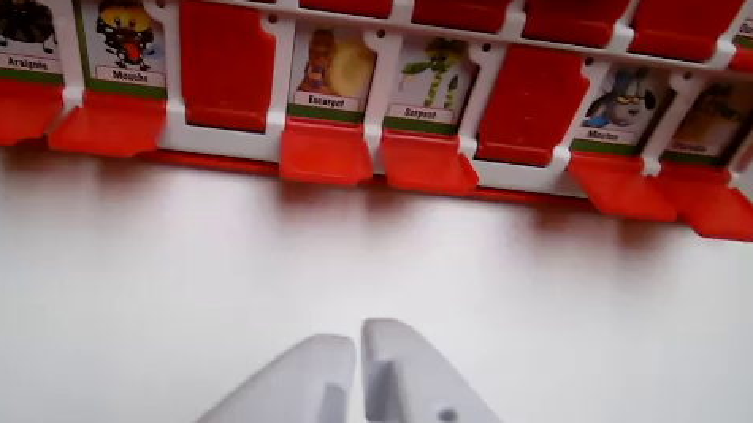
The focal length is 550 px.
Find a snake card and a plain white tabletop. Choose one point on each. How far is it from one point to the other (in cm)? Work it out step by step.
Snake card: pixel (430, 83), depth ≈ 17.3 cm
Plain white tabletop: pixel (105, 346), depth ≈ 18.8 cm
Offset in the image plane ≈ 13.7 cm
Depth offset = 18.8 - 17.3 = 1.5 cm
Total distance = √(offset in the image plane² + depth offset²) = √(13.7² + 1.5²) = 13.8 cm
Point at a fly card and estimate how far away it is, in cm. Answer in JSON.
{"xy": [127, 43], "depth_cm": 16.5}
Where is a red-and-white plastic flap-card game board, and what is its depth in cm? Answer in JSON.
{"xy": [265, 140], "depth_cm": 17.8}
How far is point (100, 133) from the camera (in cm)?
15.6
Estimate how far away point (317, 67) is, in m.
0.17
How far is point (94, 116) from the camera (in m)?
0.16
